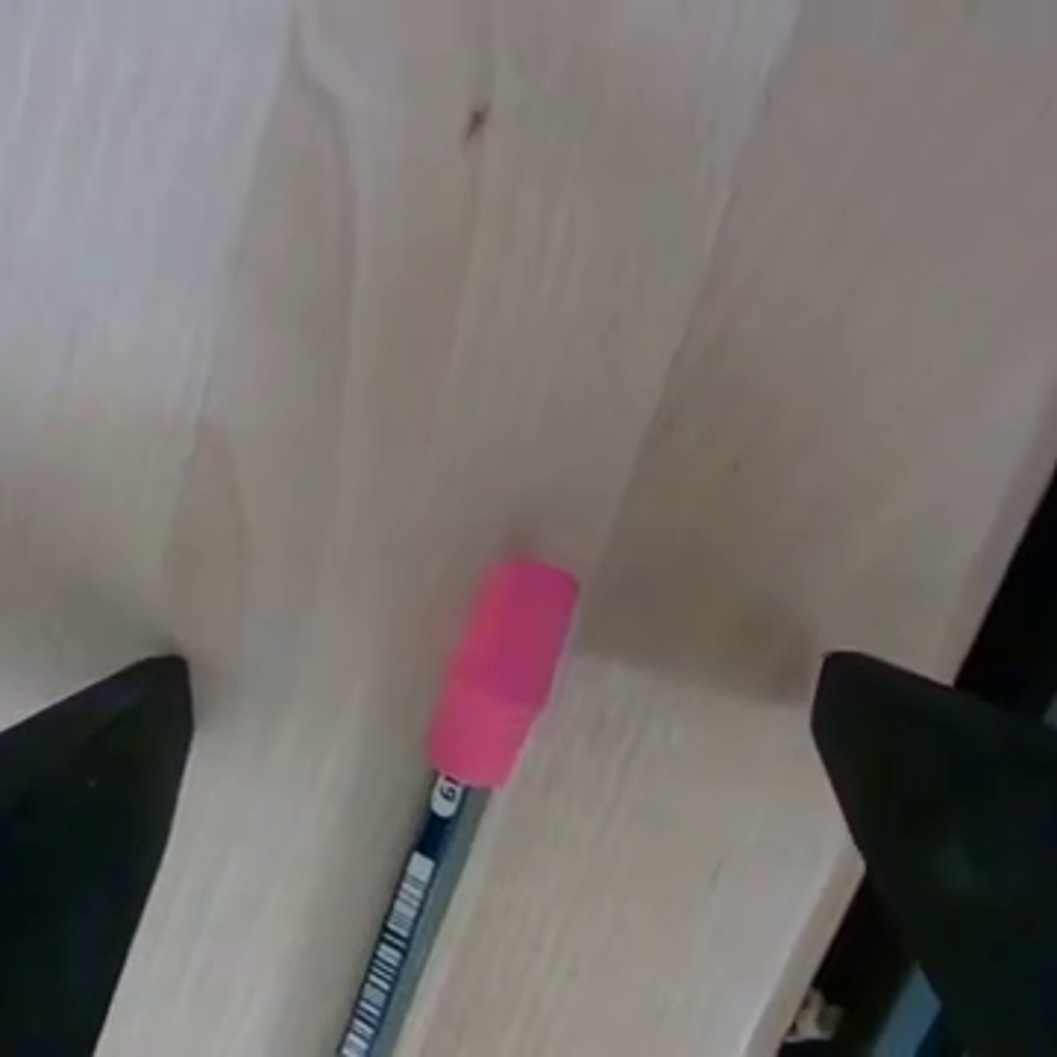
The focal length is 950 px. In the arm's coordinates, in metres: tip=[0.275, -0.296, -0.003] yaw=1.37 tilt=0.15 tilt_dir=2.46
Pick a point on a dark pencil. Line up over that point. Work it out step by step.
Dark pencil: at (421, 879)
Where the gripper would land: (493, 704)
Error right in the picture ≈ -0.008 m
Error up in the picture ≈ -0.025 m
Picture right, in the arm's axes = (cos(yaw), sin(yaw)) = (cos(1.37), sin(1.37)) = (0.199, 0.980)
Picture up, in the arm's axes = (-sin(yaw), cos(yaw)) = (-0.980, 0.199)
Move = error right · picture right + error up · picture up = -0.008 · (0.199, 0.980) + (-0.025) · (-0.980, 0.199) = (0.023, -0.013) m
Goal = tip + move = (0.275, -0.296) + (0.023, -0.013) = (0.298, -0.309) m
Distance to move = √(0.023² + (-0.013)²) = 0.026 m
Already lined up (within 0.02 m)? 0.026 ≥ 0.02, so no
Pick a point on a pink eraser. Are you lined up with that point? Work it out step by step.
Pink eraser: at (506, 667)
Where the gripper would land: (493, 704)
Error right in the picture ≈ 0.001 m
Error up in the picture ≈ 0.005 m
Picture right, in the arm's axes = (cos(yaw), sin(yaw)) = (cos(1.37), sin(1.37)) = (0.199, 0.980)
Picture up, in the arm's axes = (-sin(yaw), cos(yaw)) = (-0.980, 0.199)
Move = error right · picture right + error up · picture up = 0.001 · (0.199, 0.980) + 0.005 · (-0.980, 0.199) = (-0.005, 0.002) m
Goal = tip + move = (0.275, -0.296) + (-0.005, 0.002) = (0.270, -0.294) m
Distance to move = √((-0.005)² + 0.002²) = 0.005 m
Lined up (within 0.02 m)? 0.005 < 0.02, so yes
